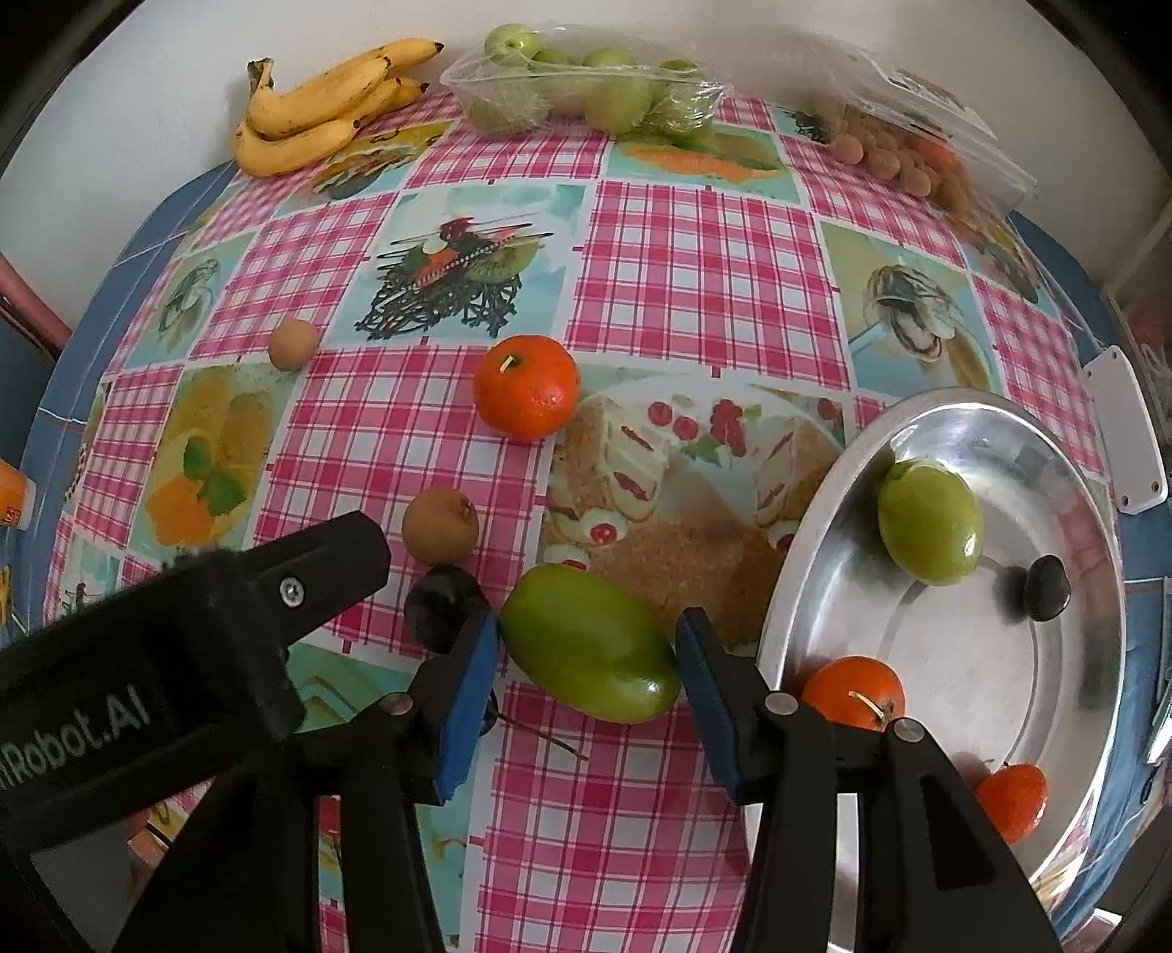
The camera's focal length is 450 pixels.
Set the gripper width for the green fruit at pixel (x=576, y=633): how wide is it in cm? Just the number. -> 3.6
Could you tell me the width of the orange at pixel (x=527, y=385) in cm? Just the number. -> 3.5
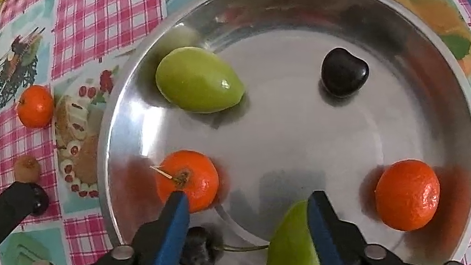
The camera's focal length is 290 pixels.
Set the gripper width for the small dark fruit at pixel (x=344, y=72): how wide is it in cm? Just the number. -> 2.8
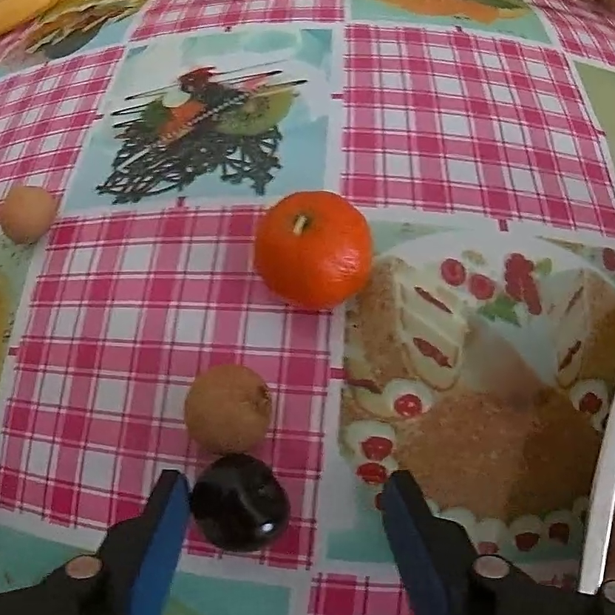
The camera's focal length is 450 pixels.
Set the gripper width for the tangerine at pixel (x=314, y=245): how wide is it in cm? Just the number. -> 3.5
